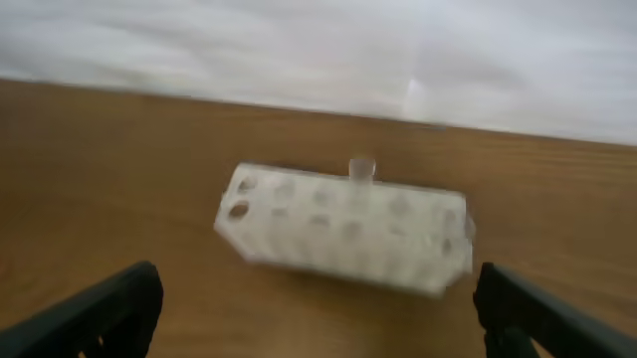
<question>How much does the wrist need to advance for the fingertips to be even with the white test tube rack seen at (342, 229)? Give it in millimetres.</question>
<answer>111</answer>
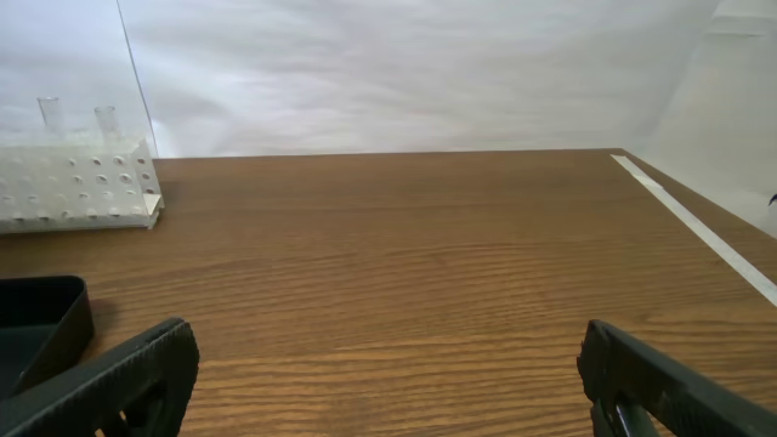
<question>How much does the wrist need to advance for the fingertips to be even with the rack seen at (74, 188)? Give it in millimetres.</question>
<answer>259</answer>
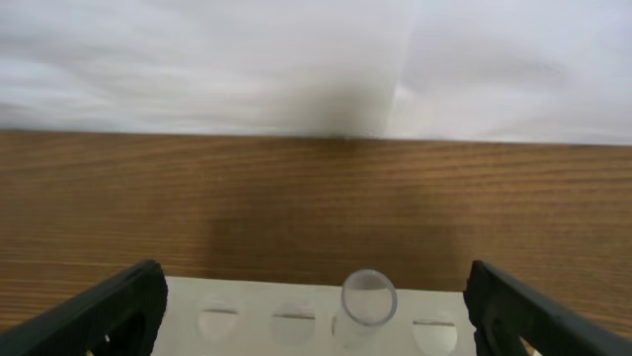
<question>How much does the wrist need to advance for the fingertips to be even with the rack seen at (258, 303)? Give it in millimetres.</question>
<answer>65</answer>
